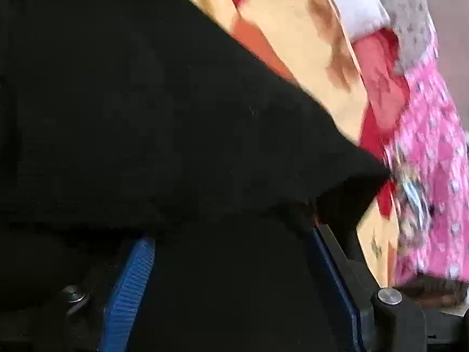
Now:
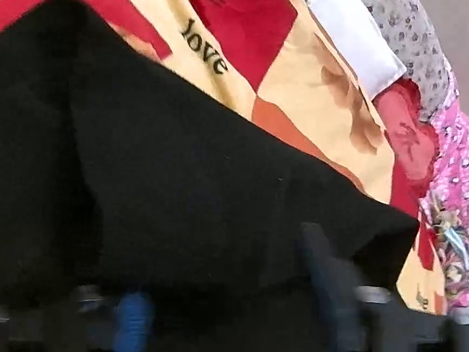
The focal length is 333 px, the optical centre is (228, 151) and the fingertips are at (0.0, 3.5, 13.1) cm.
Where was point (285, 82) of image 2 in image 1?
[269, 5]
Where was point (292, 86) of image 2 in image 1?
[275, 9]
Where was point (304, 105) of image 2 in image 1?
[285, 30]
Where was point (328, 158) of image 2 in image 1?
[302, 87]
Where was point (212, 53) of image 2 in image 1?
out of view
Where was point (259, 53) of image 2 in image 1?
out of view
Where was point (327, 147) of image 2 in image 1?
[302, 76]
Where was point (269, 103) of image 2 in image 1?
[250, 22]
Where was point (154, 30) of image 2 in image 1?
out of view
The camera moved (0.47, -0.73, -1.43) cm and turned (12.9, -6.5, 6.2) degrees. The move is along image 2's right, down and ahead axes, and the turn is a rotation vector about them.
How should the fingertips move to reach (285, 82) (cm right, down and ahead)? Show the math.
Match in image 1: (269, 5)
Lens distortion: too large to triangulate
Depth by eye ≈ 36.0 cm
Right of the camera ≈ 6.3 cm
Down from the camera ≈ -7.6 cm
Offset = (right, down, depth) - fingertips = (6.3, -7.6, 36.0) - (0.0, 3.5, 13.1) = (6.3, -11.1, 22.9) cm
Would the fingertips close on that exact spot? no
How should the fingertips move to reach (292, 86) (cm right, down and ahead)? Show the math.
Match in image 1: (275, 9)
Lens distortion: too large to triangulate
Depth by eye ≈ 36.4 cm
Right of the camera ≈ 7.1 cm
Down from the camera ≈ -7.3 cm
Offset = (right, down, depth) - fingertips = (7.1, -7.3, 36.4) - (0.0, 3.5, 13.1) = (7.1, -10.8, 23.3) cm
Would the fingertips close on that exact spot? no
